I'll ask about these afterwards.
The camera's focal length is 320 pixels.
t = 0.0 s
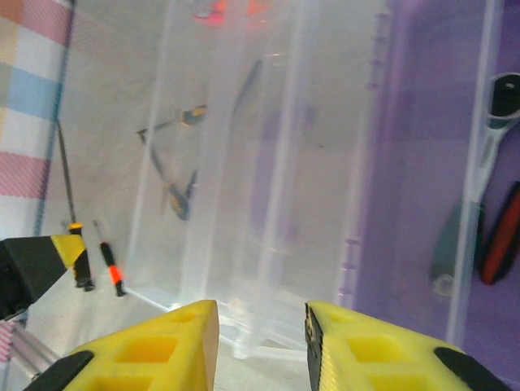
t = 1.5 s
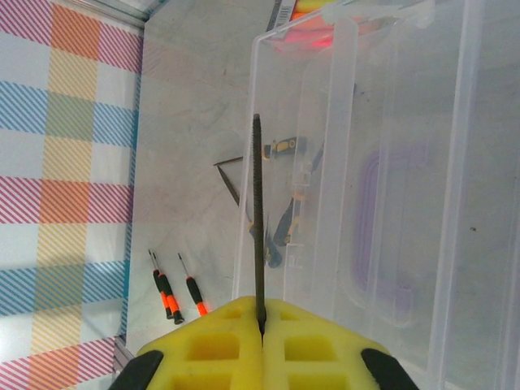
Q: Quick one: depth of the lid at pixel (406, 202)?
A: 25.3cm.
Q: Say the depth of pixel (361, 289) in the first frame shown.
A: 26.0cm.
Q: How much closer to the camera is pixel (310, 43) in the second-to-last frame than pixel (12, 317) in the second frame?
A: 28.3cm.
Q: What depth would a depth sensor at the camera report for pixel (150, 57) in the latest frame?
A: 65.2cm.
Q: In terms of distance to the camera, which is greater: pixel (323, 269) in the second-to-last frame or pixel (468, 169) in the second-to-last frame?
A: Pixel (323, 269) in the second-to-last frame.
